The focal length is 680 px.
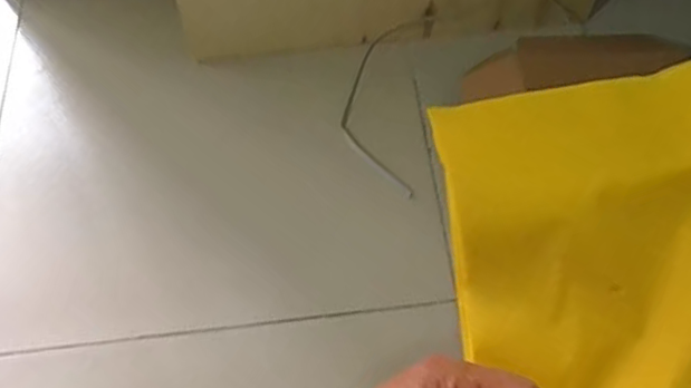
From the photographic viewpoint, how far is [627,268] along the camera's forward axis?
1.117ft

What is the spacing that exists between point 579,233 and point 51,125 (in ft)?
2.65

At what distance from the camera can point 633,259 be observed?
13.47 inches

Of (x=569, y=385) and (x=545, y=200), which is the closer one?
(x=569, y=385)

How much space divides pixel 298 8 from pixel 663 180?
2.333ft

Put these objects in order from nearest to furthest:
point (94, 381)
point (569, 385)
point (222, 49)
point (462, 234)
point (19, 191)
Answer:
point (569, 385) → point (462, 234) → point (94, 381) → point (19, 191) → point (222, 49)

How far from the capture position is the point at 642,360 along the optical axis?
1.058ft

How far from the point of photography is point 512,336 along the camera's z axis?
0.33 metres

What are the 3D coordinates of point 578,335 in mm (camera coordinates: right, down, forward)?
(115, 69, 331)

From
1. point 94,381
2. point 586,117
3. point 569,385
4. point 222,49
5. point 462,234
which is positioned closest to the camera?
point 569,385

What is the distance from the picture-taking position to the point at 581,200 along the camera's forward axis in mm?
357

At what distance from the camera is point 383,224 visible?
0.98 m

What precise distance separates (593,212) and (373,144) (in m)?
0.64

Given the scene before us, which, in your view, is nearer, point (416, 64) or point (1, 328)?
point (1, 328)

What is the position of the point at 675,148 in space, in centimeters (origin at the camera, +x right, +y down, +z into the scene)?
(18.6, -2.5, 37.5)

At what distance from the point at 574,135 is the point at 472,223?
0.290ft

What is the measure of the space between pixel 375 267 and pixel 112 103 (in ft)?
1.42

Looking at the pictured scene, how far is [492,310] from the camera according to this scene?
340 mm

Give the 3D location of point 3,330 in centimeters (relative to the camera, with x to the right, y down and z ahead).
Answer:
(-40.1, 16.1, 83.2)

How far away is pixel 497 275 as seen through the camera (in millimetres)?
344

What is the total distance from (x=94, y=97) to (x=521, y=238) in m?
0.77

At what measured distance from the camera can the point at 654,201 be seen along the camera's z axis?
357 millimetres

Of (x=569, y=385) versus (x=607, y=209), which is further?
(x=607, y=209)
